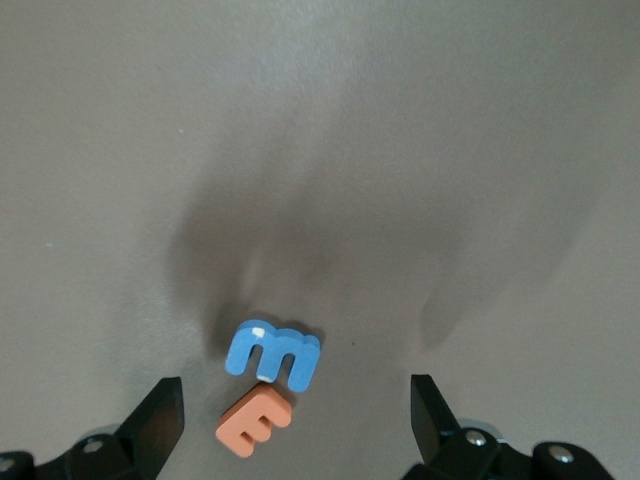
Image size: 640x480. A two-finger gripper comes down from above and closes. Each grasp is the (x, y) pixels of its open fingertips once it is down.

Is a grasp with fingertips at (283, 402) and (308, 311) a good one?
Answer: No

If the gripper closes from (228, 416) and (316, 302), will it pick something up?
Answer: No

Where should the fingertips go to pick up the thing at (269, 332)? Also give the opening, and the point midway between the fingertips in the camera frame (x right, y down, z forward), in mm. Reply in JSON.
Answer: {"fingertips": [[178, 347], [365, 355]], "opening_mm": 81, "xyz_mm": [-21, 47, 166]}

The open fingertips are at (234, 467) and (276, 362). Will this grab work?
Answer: No

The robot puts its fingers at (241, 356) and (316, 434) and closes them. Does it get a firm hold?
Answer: No

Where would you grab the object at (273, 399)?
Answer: [[220, 383], [286, 448]]

